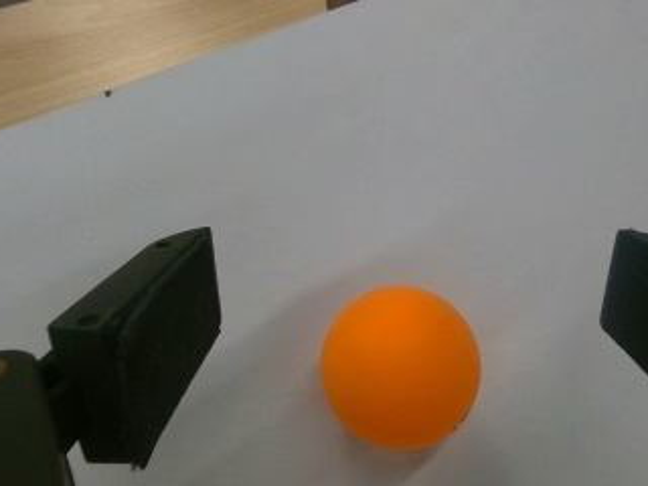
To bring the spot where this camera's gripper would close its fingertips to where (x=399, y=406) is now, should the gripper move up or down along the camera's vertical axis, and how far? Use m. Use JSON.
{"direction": "down", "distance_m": 0.035}

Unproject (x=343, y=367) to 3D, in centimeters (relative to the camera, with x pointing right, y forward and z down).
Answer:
(0.5, 10.2, 2.9)

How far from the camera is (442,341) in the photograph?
10.0 cm

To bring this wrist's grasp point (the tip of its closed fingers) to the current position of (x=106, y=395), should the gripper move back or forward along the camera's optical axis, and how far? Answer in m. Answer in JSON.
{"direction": "back", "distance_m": 0.044}

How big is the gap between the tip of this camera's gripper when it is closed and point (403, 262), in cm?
4.0

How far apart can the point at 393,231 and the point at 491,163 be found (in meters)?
0.055

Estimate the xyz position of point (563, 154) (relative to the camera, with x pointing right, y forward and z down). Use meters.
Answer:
(0.102, 0.177, -0.037)

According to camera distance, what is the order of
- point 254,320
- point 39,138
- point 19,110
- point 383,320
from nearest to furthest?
point 383,320
point 254,320
point 39,138
point 19,110

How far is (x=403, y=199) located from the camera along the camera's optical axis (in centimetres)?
16.2

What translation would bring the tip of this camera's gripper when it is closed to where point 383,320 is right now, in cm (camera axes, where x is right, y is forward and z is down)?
(-0.6, -0.8, 1.6)

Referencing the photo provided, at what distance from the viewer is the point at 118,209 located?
154 millimetres

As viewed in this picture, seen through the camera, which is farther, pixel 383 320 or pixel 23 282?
pixel 23 282

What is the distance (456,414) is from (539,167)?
11.8 cm

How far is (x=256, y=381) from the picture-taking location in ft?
0.423

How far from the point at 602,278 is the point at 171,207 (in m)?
0.155

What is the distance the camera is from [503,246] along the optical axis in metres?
0.154

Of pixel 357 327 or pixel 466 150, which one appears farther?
pixel 466 150

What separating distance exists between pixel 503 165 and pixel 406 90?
0.177 feet

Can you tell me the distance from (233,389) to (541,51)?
0.685ft

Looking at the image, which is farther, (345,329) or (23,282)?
(23,282)

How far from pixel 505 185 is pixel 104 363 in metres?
0.151

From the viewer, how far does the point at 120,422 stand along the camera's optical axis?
67 millimetres

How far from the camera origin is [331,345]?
0.107 m

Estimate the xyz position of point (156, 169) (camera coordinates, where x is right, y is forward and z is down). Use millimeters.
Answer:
(-59, 163, -26)

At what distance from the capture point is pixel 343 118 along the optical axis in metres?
0.180

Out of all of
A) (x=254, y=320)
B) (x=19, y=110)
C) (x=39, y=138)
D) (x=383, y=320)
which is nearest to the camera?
(x=383, y=320)

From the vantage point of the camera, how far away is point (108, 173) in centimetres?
16.1
